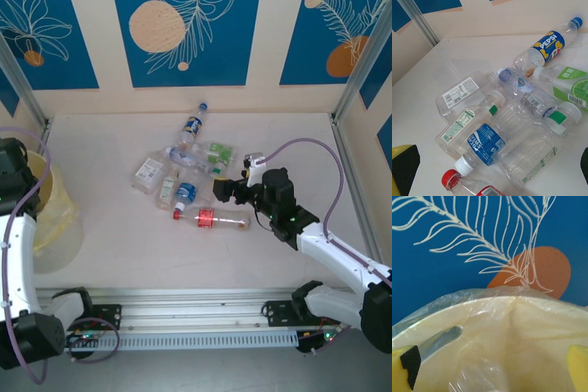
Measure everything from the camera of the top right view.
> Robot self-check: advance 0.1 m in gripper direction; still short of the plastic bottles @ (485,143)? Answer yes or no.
Yes.
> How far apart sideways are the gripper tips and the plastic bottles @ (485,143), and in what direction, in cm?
2.2 cm to the left.
